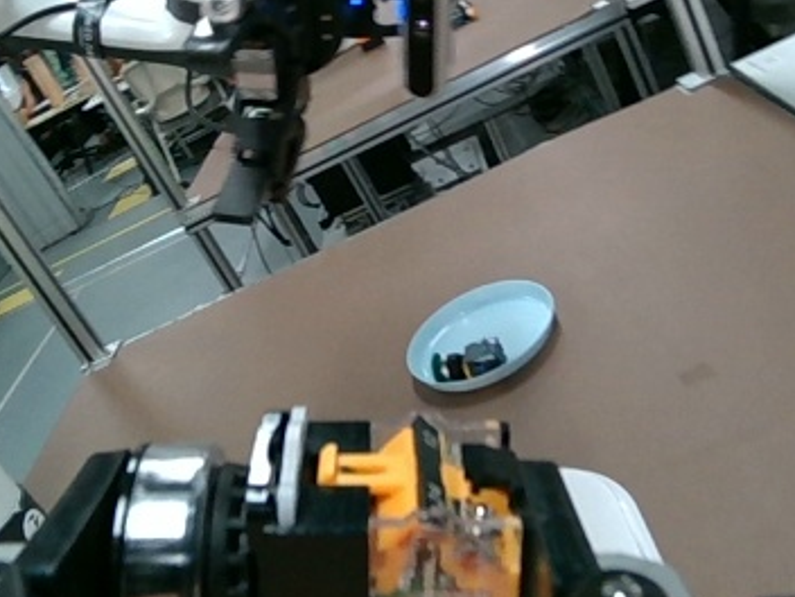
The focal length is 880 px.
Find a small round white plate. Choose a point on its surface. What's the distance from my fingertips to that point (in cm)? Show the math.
Where the fingertips would meet: pixel (332, 498), depth ~ 16.4 cm
Small round white plate: pixel (511, 313), depth ~ 104.4 cm
Forward = object depth - fingertip depth = 104.4 - 16.4 = 88.0 cm
Right of the fingertips ~ 15.6 cm
Down from the fingertips ~ 9.9 cm
Total distance = sqrt(forward**2 + right**2 + down**2) = sqrt(88.0**2 + 15.6**2 + 9.9**2) = 89.9 cm
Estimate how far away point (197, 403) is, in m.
1.239
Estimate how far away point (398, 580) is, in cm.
13.3
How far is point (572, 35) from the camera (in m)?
2.077
